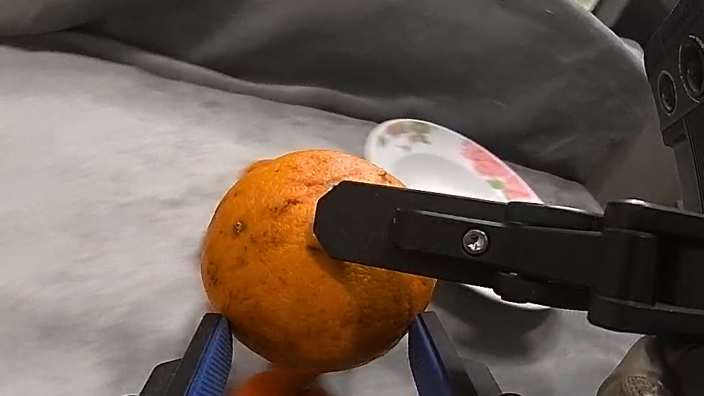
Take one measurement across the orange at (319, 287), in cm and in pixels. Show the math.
Actual size ≈ 6.6 cm
Endpoints: (278, 157), (346, 369)
Size in pixels = √((346 − 278)² + (369 − 157)²) = 223 px
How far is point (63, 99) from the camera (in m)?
0.240
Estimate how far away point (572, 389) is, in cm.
24.3
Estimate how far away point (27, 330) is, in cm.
14.4
